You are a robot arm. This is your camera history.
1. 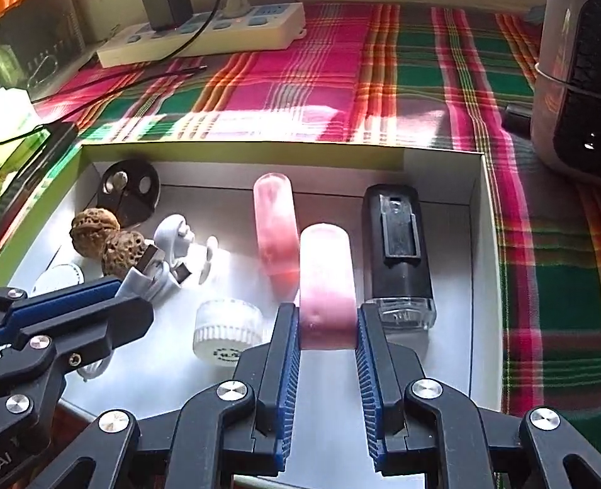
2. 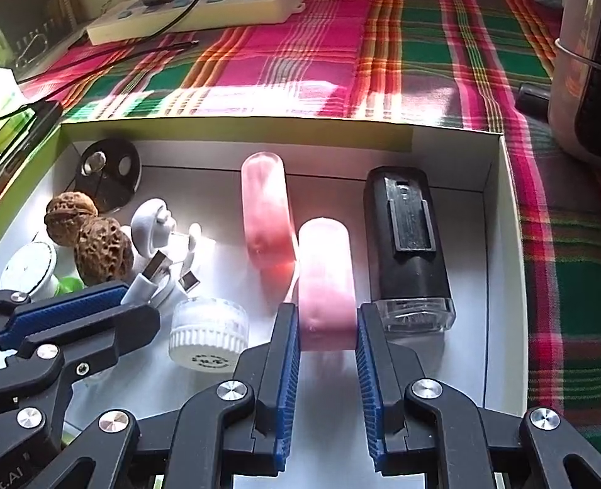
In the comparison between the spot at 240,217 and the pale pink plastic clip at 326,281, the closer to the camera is the pale pink plastic clip at 326,281.
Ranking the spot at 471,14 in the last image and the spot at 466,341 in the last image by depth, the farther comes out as the spot at 471,14 in the last image.
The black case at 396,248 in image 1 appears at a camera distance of 15.1 centimeters.
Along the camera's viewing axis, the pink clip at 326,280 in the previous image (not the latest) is 12.0 centimeters out.
